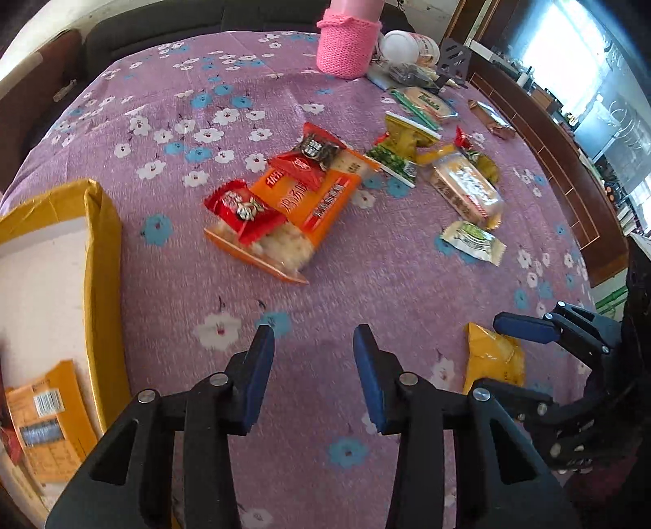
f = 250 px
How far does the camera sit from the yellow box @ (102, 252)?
Around 4.2 in
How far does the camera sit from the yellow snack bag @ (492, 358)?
Around 5.0 in
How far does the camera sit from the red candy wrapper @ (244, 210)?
Around 4.9 in
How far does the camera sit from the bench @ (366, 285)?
Around 6.3 in
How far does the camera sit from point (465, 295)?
Around 6.8 in
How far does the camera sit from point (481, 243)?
Around 7.3 in
